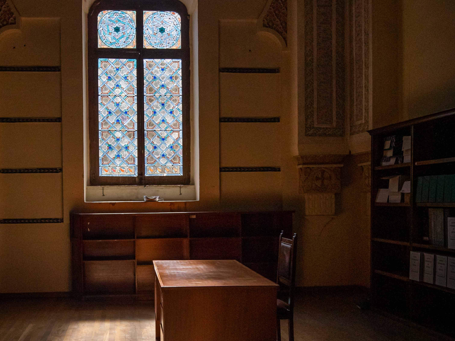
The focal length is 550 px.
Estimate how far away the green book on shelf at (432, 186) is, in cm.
432.0
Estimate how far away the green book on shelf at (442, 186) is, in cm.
422.7
